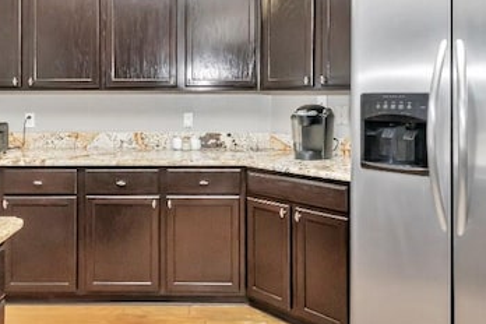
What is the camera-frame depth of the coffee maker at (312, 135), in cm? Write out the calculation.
Edge pixels: (312, 103), (312, 160)
Real size across the line of sight ≈ 35.6 cm
Apparent size = 160 - 103 = 57 px
Focal length ≈ 530 px
Distance = focal length · real size / apparent size = 530 · 35.6 / 57 = 331.0 cm
